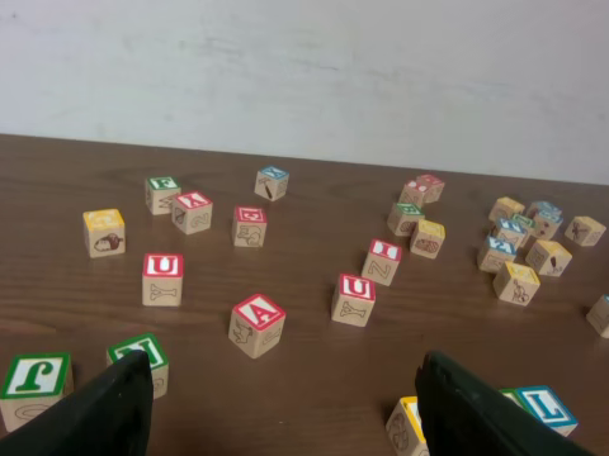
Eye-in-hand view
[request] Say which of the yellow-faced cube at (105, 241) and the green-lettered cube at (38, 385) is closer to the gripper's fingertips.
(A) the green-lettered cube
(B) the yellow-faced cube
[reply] (A) the green-lettered cube
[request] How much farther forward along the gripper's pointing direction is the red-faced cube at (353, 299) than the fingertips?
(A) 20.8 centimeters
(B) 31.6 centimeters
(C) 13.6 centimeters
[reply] (A) 20.8 centimeters
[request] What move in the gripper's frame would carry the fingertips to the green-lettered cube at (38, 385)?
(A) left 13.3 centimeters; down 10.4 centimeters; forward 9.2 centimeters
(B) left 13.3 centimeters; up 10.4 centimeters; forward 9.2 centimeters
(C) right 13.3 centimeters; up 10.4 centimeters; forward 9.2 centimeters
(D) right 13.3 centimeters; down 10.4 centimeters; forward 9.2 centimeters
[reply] (A) left 13.3 centimeters; down 10.4 centimeters; forward 9.2 centimeters
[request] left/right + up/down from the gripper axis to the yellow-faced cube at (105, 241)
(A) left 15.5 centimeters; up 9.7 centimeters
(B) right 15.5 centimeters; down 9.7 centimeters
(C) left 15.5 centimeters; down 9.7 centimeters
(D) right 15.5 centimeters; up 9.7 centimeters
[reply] (C) left 15.5 centimeters; down 9.7 centimeters
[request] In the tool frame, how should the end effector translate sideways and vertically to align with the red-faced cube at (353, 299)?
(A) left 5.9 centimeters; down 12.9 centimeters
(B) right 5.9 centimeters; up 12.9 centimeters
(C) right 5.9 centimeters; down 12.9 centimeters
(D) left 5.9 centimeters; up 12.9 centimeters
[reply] (C) right 5.9 centimeters; down 12.9 centimeters
